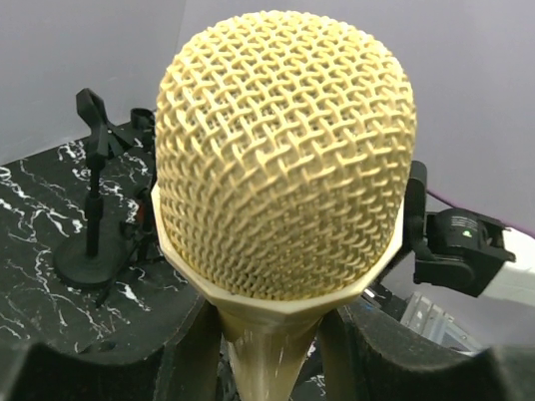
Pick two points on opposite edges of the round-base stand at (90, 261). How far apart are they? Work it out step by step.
Real size ~ 10.1 cm
Opposite edges: (53, 258), (122, 264)
Size in pixels = sqrt((122 - 53)**2 + (264 - 258)**2) = 69 px
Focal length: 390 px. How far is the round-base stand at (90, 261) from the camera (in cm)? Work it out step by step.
Distance = focal length * real size / size in pixels = 390 * 10.1 / 69 = 57.1 cm
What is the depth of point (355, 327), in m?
0.086
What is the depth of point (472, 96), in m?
0.604
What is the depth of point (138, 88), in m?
0.866
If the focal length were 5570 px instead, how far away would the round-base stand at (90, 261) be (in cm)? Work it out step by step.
Distance = focal length * real size / size in pixels = 5570 * 10.1 / 69 = 815.3 cm
